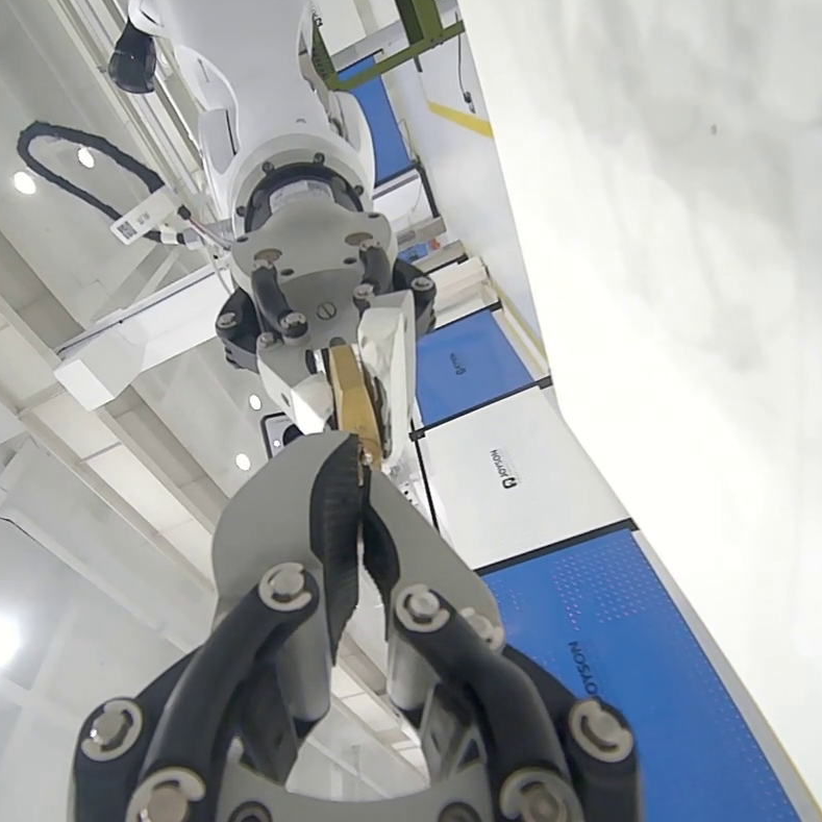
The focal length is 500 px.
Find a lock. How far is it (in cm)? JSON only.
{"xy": [347, 397], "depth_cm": 15.3}
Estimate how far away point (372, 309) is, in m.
0.16
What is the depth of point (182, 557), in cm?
463.2
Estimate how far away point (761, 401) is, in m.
0.27
